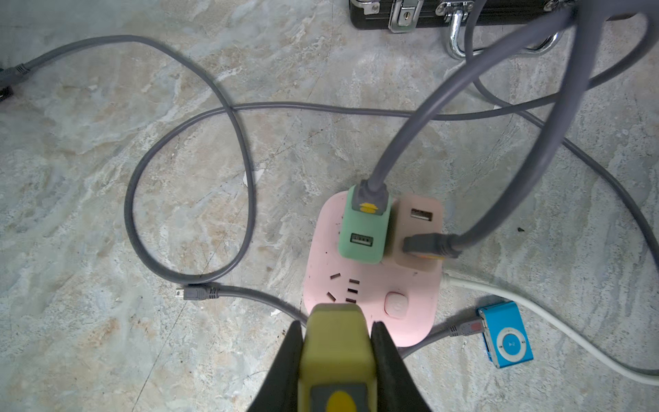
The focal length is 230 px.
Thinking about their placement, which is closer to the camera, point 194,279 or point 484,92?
point 194,279

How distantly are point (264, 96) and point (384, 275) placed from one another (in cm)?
19.4

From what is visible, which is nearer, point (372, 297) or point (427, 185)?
point (372, 297)

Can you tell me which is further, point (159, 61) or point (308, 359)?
point (159, 61)

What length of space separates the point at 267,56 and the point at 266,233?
172 mm

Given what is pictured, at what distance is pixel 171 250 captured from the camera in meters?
0.200

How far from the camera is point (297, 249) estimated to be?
0.202 m

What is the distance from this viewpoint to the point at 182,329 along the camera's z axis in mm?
187

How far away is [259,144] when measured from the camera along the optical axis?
0.726 ft

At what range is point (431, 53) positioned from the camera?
0.245 metres

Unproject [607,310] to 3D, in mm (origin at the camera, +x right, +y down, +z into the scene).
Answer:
(231, 85, 196)

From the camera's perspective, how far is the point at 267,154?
0.219 meters

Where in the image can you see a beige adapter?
[417,228]

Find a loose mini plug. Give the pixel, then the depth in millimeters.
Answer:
(192, 294), 187 millimeters

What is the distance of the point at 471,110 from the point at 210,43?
10.93 inches

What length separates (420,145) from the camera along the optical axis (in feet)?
0.735

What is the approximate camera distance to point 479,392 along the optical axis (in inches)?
7.13

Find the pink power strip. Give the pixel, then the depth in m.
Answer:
(370, 307), 0.160 m

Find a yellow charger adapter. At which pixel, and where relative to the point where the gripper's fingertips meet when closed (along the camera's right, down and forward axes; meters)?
[335, 349], offset (0.000, -0.006, -0.020)

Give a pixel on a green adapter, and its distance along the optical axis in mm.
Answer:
(362, 231), 130 mm

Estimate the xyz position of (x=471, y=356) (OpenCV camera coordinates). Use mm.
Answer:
(110, 115, 187)

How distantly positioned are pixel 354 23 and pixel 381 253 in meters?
0.230
